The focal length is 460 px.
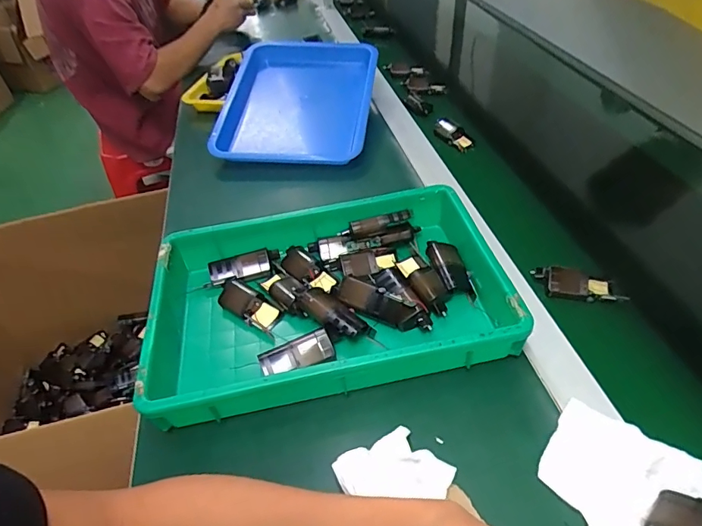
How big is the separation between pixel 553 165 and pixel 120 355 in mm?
1300

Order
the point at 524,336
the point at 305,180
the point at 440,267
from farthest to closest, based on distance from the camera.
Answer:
the point at 305,180, the point at 440,267, the point at 524,336

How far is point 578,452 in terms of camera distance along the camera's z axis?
0.39m

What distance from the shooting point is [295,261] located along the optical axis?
0.57m

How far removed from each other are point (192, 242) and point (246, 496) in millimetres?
362

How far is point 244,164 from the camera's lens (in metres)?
0.79

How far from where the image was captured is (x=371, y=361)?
0.41 meters

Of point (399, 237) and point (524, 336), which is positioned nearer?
point (524, 336)

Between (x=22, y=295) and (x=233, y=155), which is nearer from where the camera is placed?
(x=233, y=155)

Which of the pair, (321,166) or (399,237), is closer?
(399,237)

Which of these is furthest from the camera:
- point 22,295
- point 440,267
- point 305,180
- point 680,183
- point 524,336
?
point 680,183

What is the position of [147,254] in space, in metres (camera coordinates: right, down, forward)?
(-0.472, -0.020, 1.056)

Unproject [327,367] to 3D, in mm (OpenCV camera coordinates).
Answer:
(-21, 95, 410)

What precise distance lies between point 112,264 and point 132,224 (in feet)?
0.42

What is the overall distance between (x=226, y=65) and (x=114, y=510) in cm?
95.1

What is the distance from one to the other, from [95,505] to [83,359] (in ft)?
2.83

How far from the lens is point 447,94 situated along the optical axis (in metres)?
0.95

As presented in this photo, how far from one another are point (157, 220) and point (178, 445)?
0.67 metres

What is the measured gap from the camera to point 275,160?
2.580 feet

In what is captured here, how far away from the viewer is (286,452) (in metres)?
0.44

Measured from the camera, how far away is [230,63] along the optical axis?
1.02 meters

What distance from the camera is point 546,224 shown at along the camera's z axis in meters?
0.91

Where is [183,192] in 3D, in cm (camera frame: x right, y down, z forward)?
(-32.0, -13.4, 87.2)
